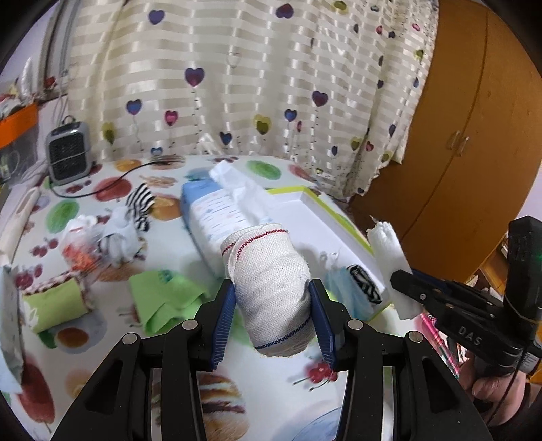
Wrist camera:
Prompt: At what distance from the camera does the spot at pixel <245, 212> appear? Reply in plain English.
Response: The estimated depth of the spot at pixel <245, 212> from the camera is 9.7 inches.

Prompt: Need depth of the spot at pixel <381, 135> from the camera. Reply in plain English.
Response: The spot at pixel <381, 135> lies at roughly 31.0 inches from the camera.

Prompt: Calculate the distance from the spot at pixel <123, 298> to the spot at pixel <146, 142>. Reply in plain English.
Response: In the real scene, the spot at pixel <123, 298> and the spot at pixel <146, 142> are separated by 19.2 inches, point to point.

